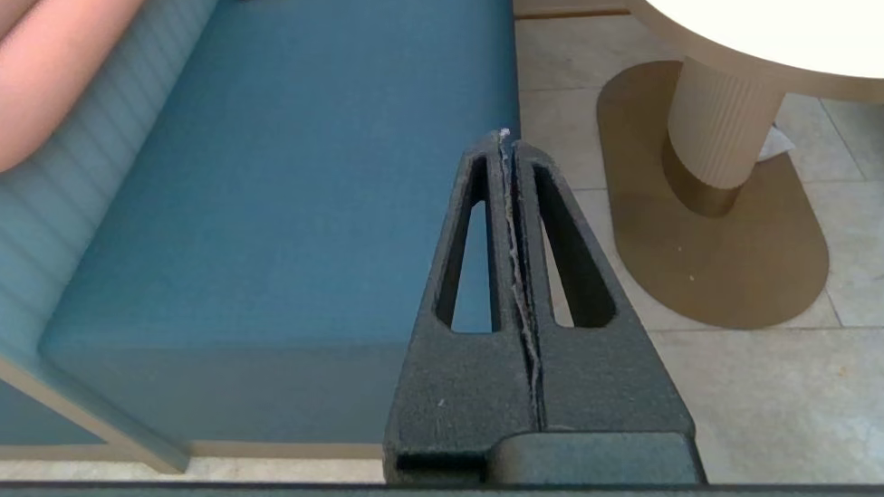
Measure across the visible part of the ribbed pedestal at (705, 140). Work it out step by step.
Real size ≈ 16.9 cm
Endpoints: (668, 128), (757, 157)
Size in pixels = √((757 − 668)² + (157 − 128)²) = 94 px
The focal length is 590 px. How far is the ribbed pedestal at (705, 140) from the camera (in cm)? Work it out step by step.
Depth = focal length × real size / size in pixels = 590 × 16.9 / 94 = 106.1 cm
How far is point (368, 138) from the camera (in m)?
0.74
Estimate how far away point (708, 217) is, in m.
1.18
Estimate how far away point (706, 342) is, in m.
1.02
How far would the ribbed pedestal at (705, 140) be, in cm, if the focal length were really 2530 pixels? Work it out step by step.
Depth = focal length × real size / size in pixels = 2530 × 16.9 / 94 = 454.9 cm
